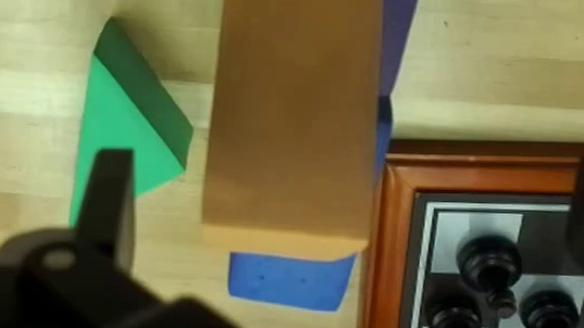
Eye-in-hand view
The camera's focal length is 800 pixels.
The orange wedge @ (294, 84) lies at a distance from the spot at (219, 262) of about 0.29 m.
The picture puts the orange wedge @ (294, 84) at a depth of 0.18 m.
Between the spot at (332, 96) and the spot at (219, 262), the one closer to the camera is the spot at (332, 96).
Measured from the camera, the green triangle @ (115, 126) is 0.35 m away.
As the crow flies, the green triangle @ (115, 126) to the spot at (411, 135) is 0.15 m.
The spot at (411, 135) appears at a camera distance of 0.40 m.
